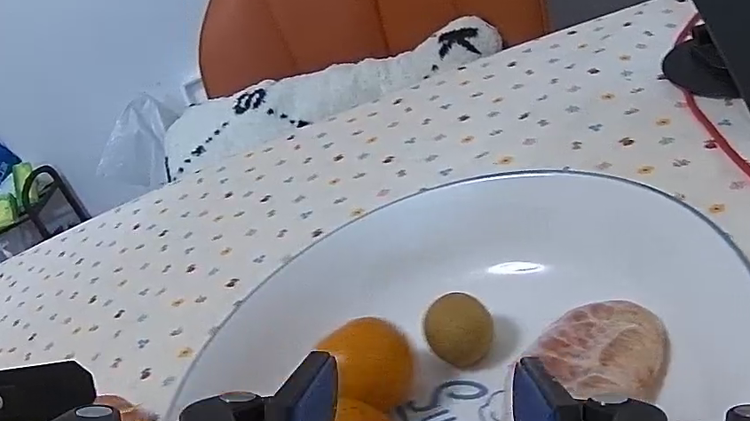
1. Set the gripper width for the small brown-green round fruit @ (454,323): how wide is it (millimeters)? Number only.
27
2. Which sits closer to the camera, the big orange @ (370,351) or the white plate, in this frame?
big orange
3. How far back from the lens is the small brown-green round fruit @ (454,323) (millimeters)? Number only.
234
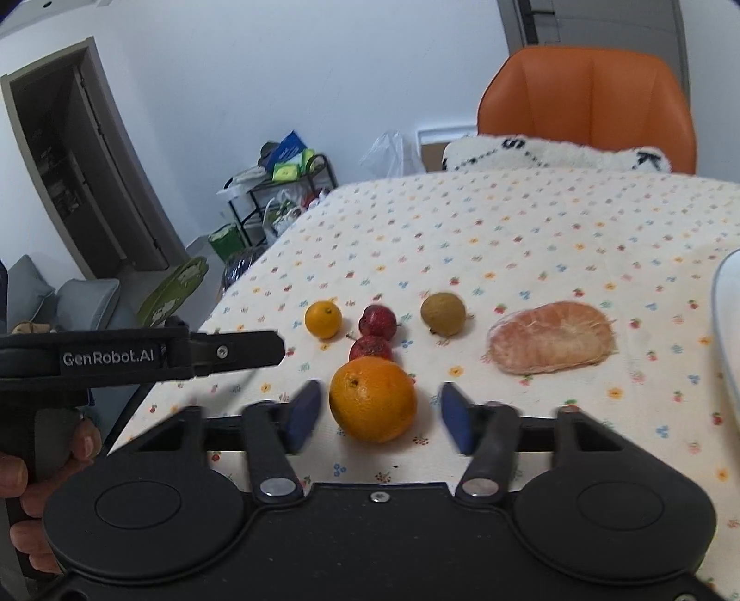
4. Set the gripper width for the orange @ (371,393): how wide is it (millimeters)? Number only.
41
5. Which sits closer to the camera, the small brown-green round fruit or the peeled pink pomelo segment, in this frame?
peeled pink pomelo segment
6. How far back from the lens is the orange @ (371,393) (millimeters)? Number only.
149
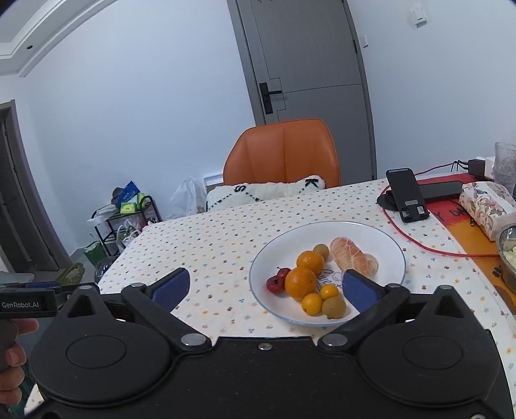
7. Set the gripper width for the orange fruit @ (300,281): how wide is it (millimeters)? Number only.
42
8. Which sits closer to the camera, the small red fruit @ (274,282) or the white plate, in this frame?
small red fruit
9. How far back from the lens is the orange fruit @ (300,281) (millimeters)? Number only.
284
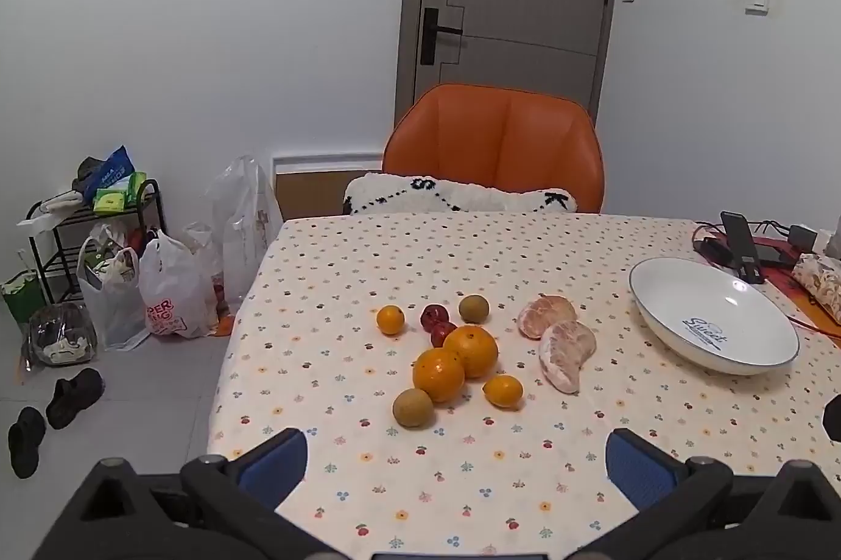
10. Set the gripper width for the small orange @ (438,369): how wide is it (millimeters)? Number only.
38
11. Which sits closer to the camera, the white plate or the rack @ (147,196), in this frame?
white plate
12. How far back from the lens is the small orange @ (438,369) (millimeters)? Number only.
322
